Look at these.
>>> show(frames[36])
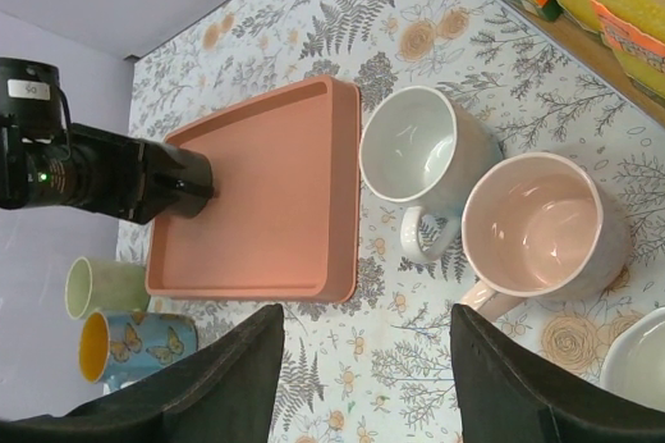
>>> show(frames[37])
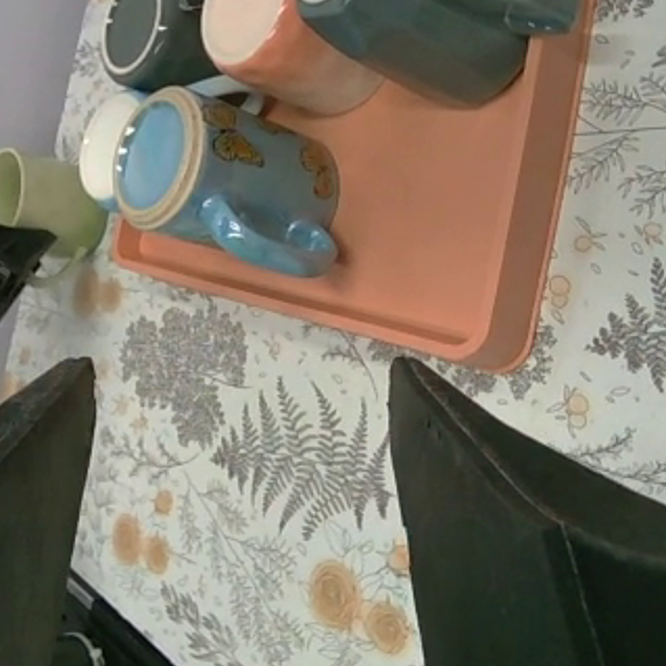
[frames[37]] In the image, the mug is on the left.
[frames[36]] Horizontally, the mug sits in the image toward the right.
